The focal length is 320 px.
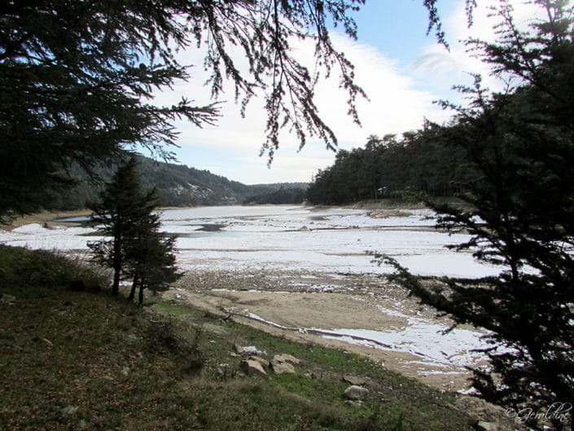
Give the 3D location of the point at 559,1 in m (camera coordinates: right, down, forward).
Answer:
(3.96, -3.11, 4.58)

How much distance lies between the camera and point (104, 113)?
4.53 metres

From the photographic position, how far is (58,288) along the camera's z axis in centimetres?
811

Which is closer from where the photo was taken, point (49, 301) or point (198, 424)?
point (198, 424)

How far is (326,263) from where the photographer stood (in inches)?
868

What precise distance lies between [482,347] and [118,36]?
1199 centimetres

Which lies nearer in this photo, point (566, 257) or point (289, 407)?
point (566, 257)

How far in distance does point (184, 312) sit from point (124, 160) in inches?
318

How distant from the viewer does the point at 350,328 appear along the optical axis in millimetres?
11336

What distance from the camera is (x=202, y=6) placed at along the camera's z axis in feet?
11.4

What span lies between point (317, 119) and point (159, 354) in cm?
539

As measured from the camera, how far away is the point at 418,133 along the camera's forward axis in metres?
4.80

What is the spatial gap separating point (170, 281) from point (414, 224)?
126 ft

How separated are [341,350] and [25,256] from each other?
417 inches

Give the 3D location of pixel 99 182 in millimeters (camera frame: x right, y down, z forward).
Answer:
(-3601, -626, 6070)

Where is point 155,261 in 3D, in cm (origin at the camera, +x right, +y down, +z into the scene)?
(-412, 142, 985)

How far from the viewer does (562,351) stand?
137 inches

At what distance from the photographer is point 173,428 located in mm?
3666

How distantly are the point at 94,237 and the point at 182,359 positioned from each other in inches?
1337

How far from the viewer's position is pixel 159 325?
23.6 ft

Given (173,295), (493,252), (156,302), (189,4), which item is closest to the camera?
(189,4)

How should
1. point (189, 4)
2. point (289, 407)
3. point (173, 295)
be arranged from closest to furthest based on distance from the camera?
point (189, 4) < point (289, 407) < point (173, 295)

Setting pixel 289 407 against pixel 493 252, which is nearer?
pixel 493 252
